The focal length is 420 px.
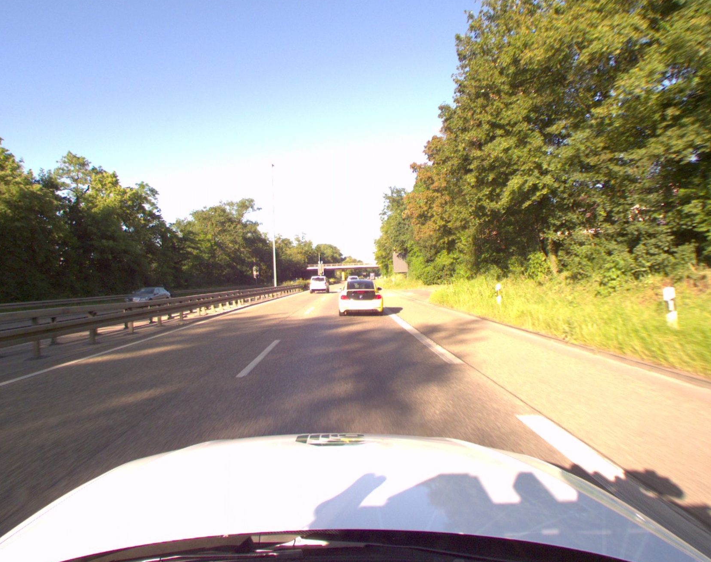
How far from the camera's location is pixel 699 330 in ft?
21.8

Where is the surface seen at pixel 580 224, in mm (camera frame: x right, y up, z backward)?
(8248, 2065, -16212)

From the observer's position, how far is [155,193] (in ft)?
164

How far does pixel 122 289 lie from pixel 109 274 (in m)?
2.95

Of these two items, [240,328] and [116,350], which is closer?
[116,350]

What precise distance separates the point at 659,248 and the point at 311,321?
35.6 feet

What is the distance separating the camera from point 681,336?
22.6 feet

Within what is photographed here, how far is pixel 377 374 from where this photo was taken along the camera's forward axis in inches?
265

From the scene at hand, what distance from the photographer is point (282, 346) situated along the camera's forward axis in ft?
31.8

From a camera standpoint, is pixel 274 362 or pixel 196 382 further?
pixel 274 362

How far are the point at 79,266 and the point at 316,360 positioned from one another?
3542 centimetres

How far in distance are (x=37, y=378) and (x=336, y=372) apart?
487 centimetres

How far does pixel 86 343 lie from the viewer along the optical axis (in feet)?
36.6

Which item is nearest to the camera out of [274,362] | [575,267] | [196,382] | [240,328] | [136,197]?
[196,382]

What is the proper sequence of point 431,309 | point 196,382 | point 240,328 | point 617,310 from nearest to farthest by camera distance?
point 196,382, point 617,310, point 240,328, point 431,309

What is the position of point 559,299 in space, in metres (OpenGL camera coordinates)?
(6.34, -0.57, -13.70)

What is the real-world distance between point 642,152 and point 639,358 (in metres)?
7.27

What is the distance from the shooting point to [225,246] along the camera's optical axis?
240ft

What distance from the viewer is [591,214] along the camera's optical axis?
53.5 ft

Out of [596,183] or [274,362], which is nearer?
[274,362]

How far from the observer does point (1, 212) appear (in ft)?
87.5

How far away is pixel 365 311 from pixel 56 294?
30.0 meters

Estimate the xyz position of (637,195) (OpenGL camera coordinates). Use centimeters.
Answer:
(865, 262, -1364)
